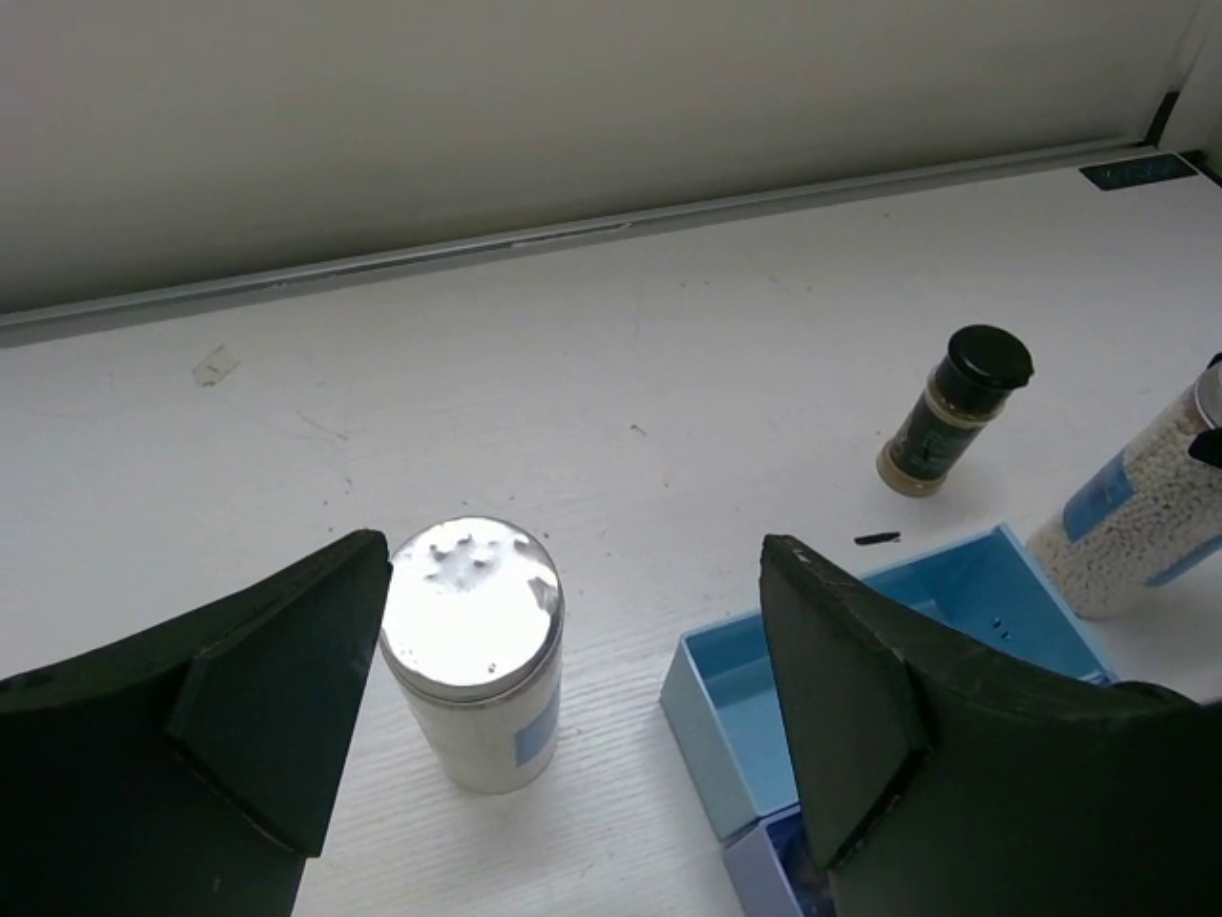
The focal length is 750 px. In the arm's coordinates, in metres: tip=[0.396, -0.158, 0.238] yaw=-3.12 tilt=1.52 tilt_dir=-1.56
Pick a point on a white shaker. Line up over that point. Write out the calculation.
White shaker: at (472, 658)
Going straight down, the gripper lands at: (542, 807)
Error right in the image: about -0.024 m
Error up in the image: about 0.010 m
Image right, in the arm's axes = (cos(yaw), sin(yaw)) = (cos(-3.12), sin(-3.12)) = (-1.000, -0.022)
Image up, in the arm's axes = (-sin(yaw), cos(yaw)) = (0.022, -1.000)
Move = error right * image right + error up * image up = -0.024 * (-1.000, -0.022) + 0.010 * (0.022, -1.000) = (0.024, -0.009) m
New position = tip + move = (0.396, -0.158) + (0.024, -0.009) = (0.420, -0.167) m
Distance to move = sqrt(0.024^2 + (-0.009)^2) = 0.026 m
Lined up before moving (within 0.02 m)? 0.026 >= 0.02, so no
